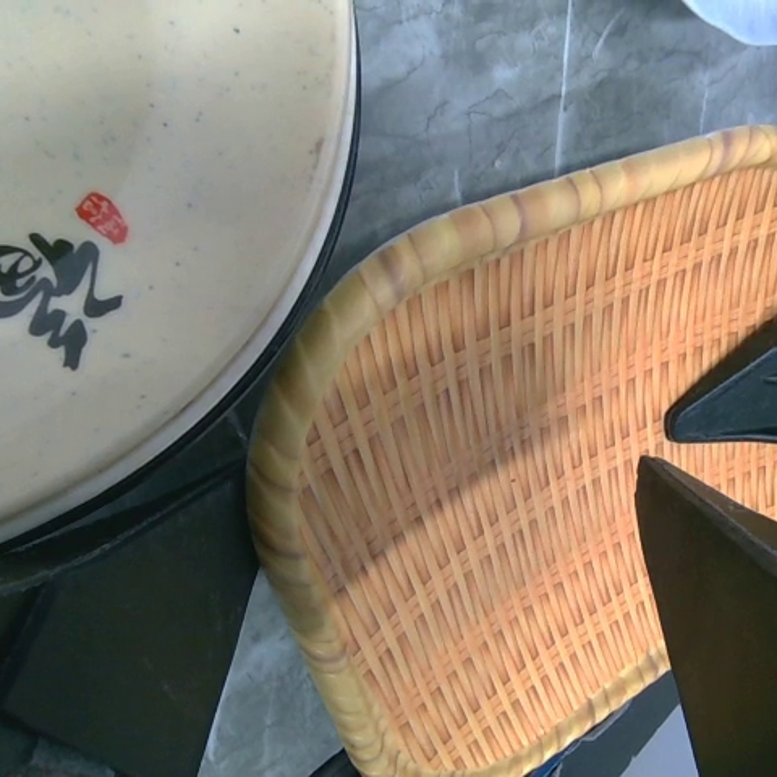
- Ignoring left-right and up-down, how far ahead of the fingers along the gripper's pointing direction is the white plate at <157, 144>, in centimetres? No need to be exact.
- About 1 cm along the axis.
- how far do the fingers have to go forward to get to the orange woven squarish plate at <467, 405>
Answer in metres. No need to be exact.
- The orange woven squarish plate at <467, 405> is 0.02 m ahead.
